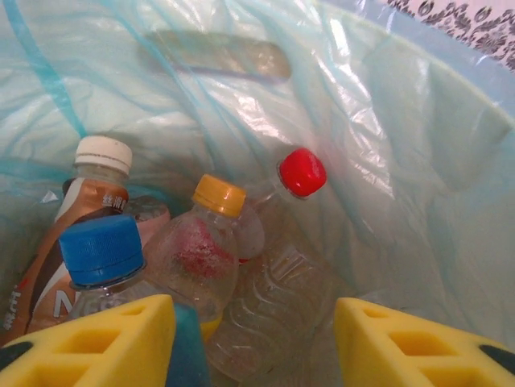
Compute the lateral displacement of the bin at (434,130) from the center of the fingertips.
8.2 cm right.
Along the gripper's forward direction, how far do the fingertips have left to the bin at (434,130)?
About 7.3 cm.
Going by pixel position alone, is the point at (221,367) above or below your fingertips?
Below.
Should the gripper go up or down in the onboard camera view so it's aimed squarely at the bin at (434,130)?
Up.
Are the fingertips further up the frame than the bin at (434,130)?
No.
